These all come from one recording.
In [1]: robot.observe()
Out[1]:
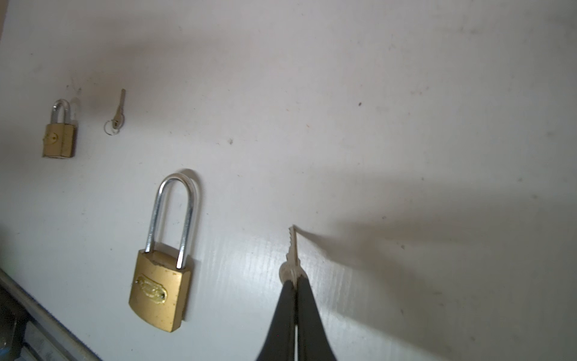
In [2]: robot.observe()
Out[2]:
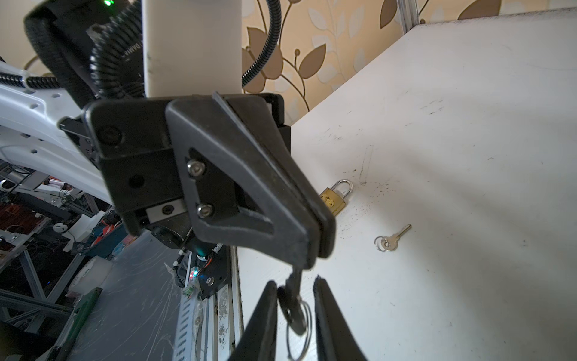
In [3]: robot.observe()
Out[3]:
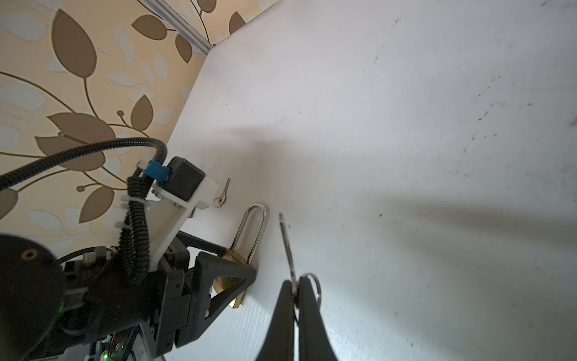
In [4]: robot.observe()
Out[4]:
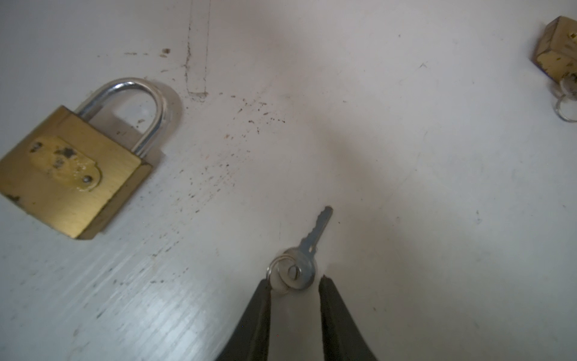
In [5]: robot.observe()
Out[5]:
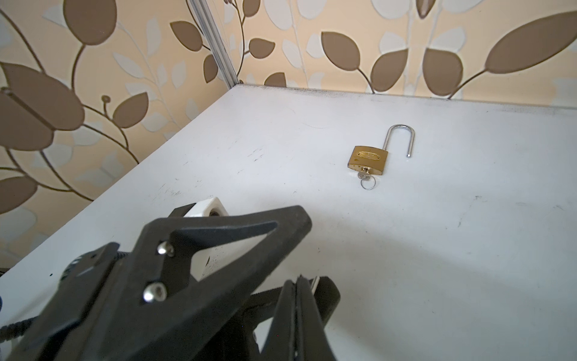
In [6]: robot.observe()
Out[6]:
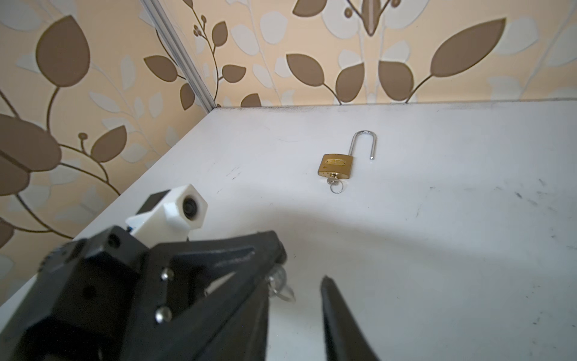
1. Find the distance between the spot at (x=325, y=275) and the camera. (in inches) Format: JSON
{"result_in": 10.4}
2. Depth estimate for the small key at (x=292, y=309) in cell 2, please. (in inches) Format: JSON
{"result_in": 3.4}
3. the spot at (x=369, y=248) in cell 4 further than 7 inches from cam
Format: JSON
{"result": false}
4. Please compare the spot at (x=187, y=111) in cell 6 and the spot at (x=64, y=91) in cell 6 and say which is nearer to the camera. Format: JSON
{"result": "spot at (x=64, y=91) in cell 6"}
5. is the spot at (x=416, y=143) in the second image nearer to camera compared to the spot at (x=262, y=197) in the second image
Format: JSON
{"result": false}
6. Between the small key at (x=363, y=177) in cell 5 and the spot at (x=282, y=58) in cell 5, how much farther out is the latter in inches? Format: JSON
{"result_in": 10.4}
